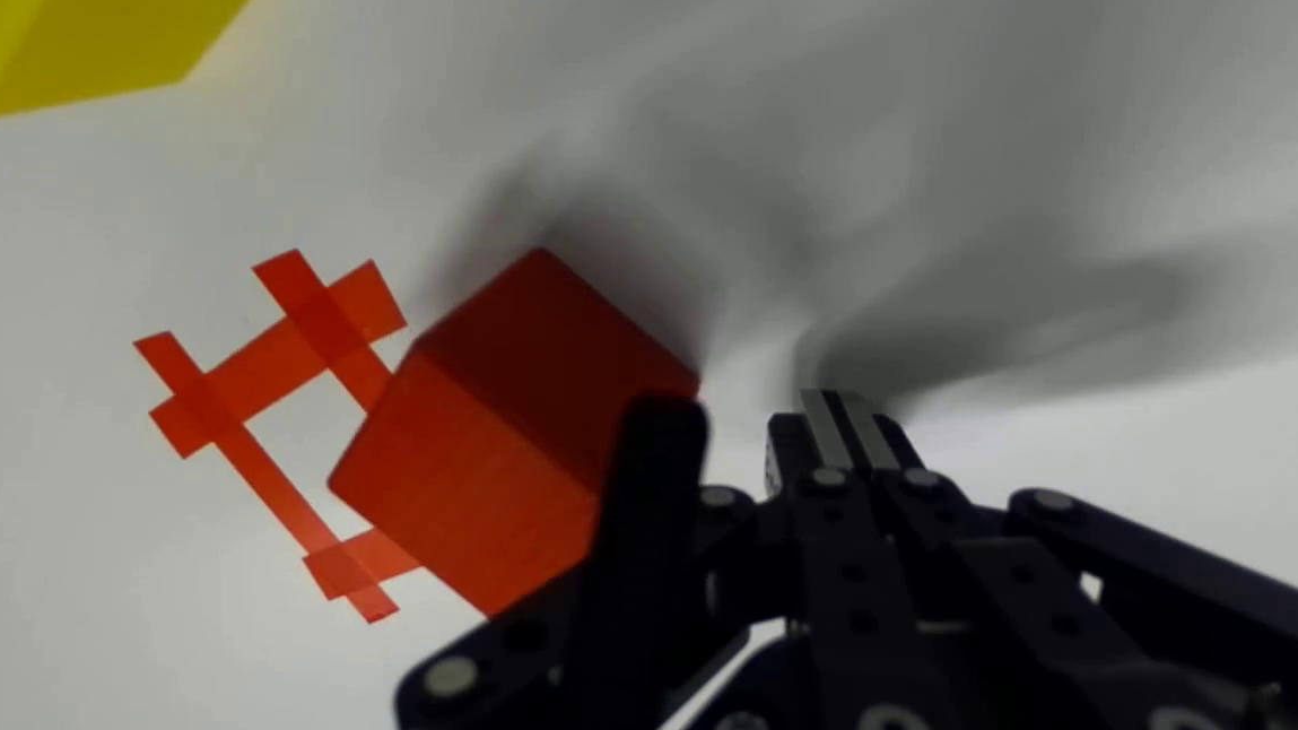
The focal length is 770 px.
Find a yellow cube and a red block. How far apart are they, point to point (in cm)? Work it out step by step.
Yellow cube: at (99, 18), depth ~ 14.5 cm
Red block: at (477, 459), depth ~ 14.3 cm
Difference across the image ~ 10.9 cm
Depth difference = 14.5 - 14.3 = 0.2 cm
Total distance = sqrt(difference across the image**2 + depth difference**2) = sqrt(10.9**2 + 0.2**2) = 10.9 cm
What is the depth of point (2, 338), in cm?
25.7
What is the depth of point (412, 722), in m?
0.081
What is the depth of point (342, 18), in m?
0.166
